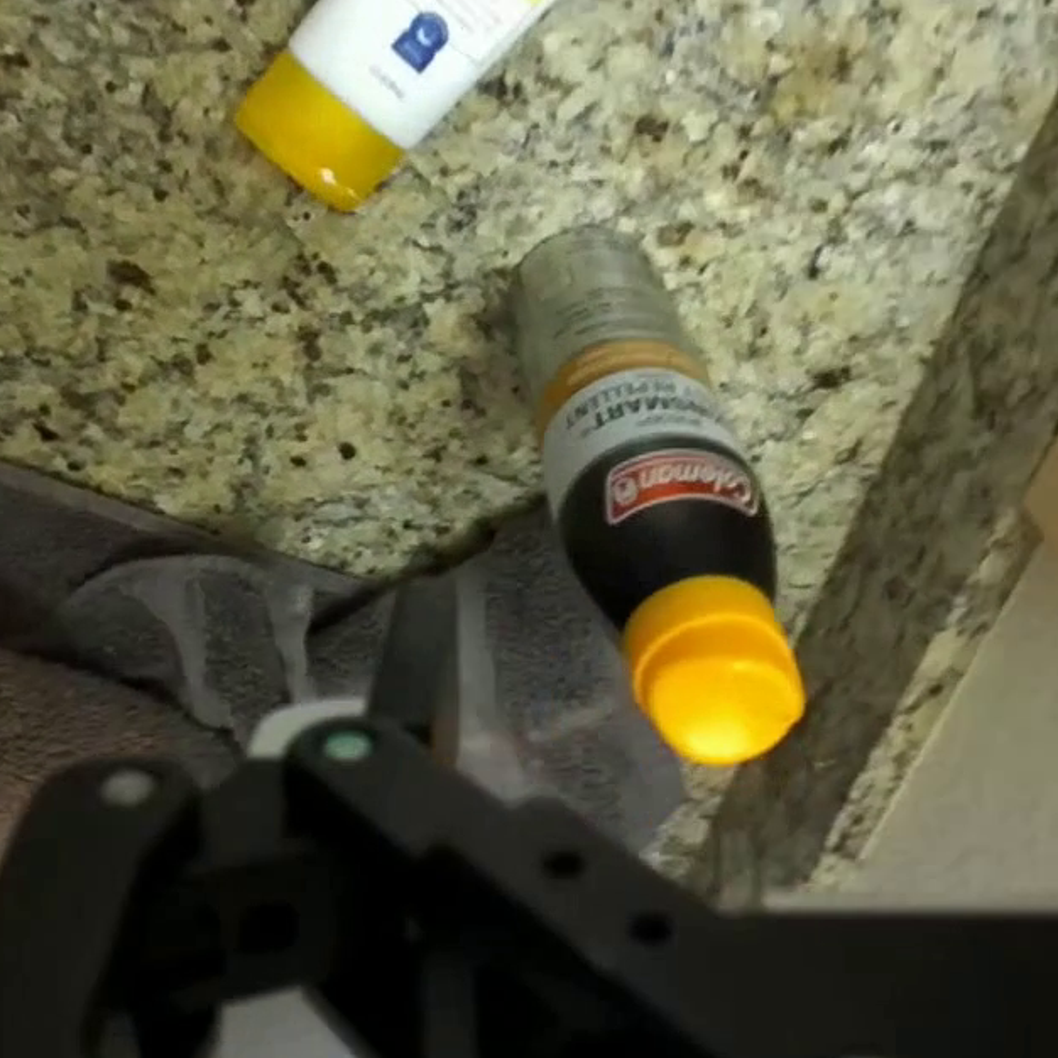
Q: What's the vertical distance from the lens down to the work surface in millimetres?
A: 364 mm
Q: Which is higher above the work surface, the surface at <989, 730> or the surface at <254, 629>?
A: the surface at <989, 730>
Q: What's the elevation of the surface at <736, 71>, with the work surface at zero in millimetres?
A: 0 mm
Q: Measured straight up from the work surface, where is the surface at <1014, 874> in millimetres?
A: 136 mm
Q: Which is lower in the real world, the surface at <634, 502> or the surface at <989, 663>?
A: the surface at <989, 663>
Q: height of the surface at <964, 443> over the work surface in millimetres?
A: 37 mm
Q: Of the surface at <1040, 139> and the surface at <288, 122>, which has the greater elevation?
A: the surface at <288, 122>
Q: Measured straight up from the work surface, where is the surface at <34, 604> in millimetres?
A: 18 mm
